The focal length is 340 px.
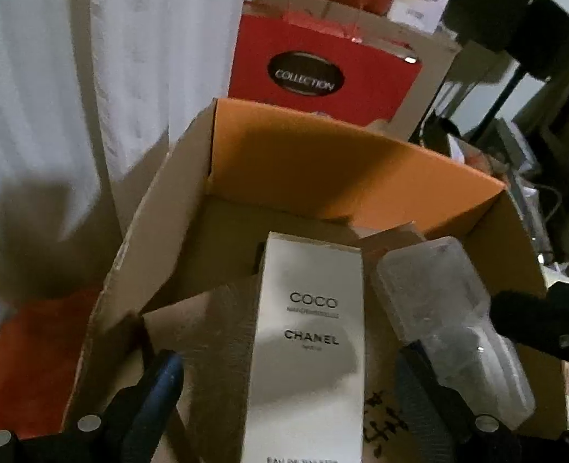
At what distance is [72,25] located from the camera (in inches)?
6.26

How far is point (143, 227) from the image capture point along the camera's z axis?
150 mm

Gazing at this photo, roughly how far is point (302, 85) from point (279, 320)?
44.2cm

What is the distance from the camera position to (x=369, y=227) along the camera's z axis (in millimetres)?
280

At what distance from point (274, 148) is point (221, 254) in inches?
3.37

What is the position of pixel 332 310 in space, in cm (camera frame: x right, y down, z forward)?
(2.1, 3.4, 14.1)

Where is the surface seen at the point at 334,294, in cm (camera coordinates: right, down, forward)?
(2.2, 2.7, 14.5)

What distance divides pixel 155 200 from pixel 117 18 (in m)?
0.110

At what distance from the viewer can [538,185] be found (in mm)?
717

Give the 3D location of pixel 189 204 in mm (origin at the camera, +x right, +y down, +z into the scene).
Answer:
(-64, -19, 221)

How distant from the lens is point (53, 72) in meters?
0.170

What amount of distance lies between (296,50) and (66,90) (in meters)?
0.341

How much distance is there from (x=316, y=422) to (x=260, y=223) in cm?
17.5

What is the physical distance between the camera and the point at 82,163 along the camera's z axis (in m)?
0.255

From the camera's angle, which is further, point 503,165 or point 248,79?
point 503,165

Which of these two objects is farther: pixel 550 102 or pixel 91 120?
pixel 550 102

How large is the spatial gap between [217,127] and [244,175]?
1.77 inches

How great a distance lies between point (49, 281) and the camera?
0.292 metres

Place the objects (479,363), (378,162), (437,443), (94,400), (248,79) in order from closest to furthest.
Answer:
(437,443) → (94,400) → (479,363) → (378,162) → (248,79)

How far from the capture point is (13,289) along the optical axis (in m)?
0.255

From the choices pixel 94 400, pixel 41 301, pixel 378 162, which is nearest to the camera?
pixel 94 400

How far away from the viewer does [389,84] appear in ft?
1.549

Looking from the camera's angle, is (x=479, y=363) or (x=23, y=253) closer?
(x=479, y=363)
